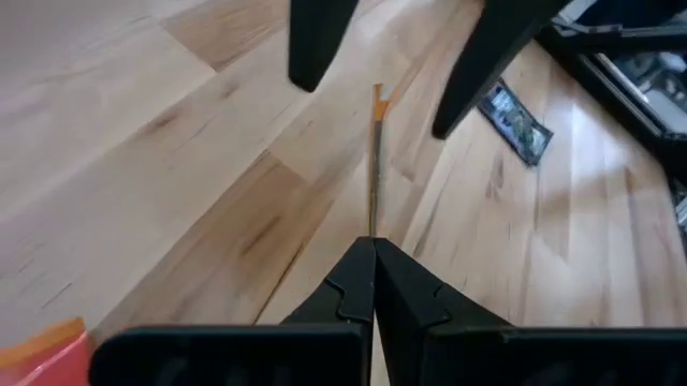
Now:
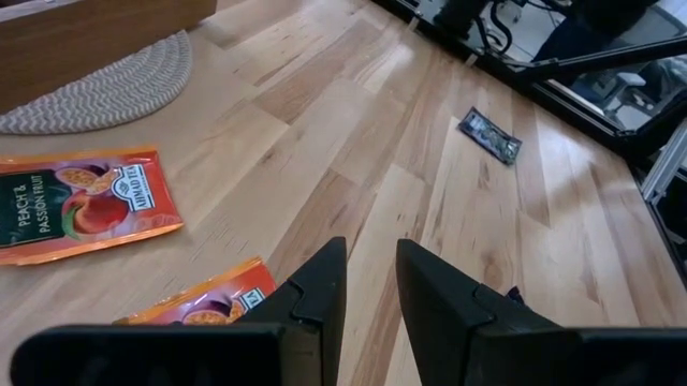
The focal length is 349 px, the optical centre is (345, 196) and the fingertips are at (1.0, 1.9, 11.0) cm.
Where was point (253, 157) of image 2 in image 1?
[137, 118]
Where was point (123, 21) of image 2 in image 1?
out of view
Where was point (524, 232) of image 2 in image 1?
[534, 266]
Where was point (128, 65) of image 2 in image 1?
out of view
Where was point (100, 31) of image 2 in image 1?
out of view
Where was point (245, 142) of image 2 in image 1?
[127, 90]
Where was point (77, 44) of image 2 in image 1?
out of view
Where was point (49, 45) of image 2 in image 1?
out of view
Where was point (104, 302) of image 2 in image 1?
out of view
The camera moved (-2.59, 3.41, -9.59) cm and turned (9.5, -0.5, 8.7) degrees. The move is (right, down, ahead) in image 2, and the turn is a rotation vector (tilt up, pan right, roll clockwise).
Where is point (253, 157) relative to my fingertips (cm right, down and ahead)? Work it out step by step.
Same point in image 1: (137, 118)
Lens distortion: small
Without the rotation = (137, 118) rotated by (-9.5, 0.5, -8.7) degrees = (139, 208)
Parallax in x = 139 - 253 = -114 px
Pixels from centre = 139 - 345 = -206 px
Depth = (focal length × move right - pixels from centre × move ahead) / parallax = (349 × (-2.59) - (-206) × (-9.59)) / (-114) = (-903.91 - 1975.54) / (-114) = -2879.45 / (-114) = 25.3 cm
Right of the camera = (x - centre x) × depth / focal length = (253 - 345) × 25.3 / 349 = -6.7 cm
Down from the camera = (y - centre y) × depth / focal length = (157 - 196) × 25.3 / 349 = -2.8 cm
Offset = (right, down, depth) - fingertips = (-6.7, -2.8, 25.3) - (1.0, 1.9, 11.0) = (-7.7, -4.7, 14.3) cm
Would the fingertips close on that exact spot? no
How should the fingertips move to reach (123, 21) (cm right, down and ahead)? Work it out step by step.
Same point in image 1: out of view, so can't triangulate
Depth ≈ 23.1 cm
Right of the camera ≈ -14.9 cm
Down from the camera ≈ -11.7 cm
Offset = (right, down, depth) - fingertips = (-14.9, -11.7, 23.1) - (1.0, 1.9, 11.0) = (-15.9, -13.6, 12.1) cm
Would the fingertips close on that exact spot? no
